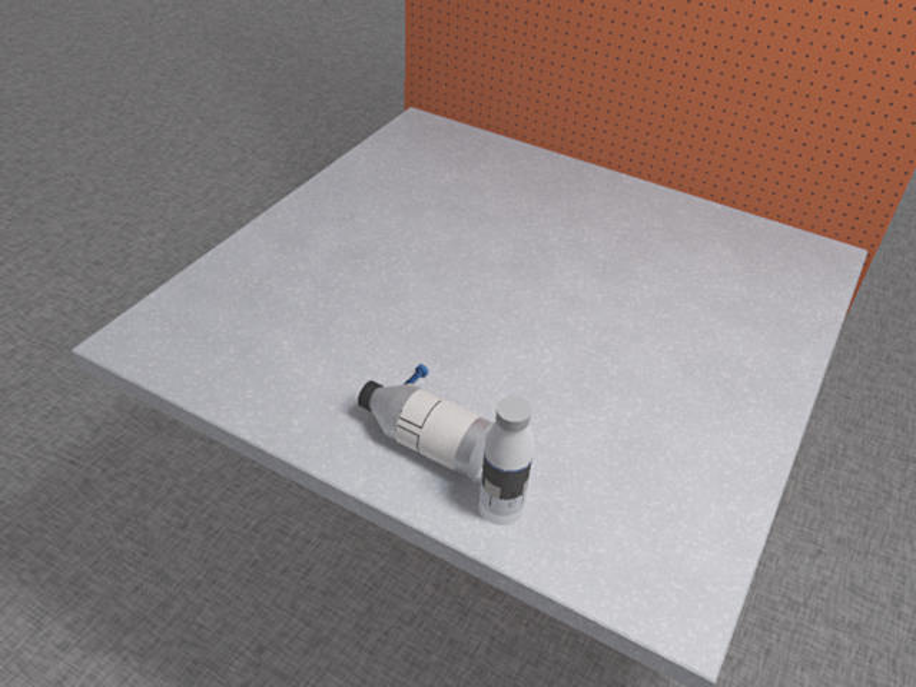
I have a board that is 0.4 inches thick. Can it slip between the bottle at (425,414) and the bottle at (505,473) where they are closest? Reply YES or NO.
YES

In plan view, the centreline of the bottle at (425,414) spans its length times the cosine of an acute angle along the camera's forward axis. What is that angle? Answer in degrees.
61

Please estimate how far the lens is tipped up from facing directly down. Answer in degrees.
48

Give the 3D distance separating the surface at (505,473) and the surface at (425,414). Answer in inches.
4.5

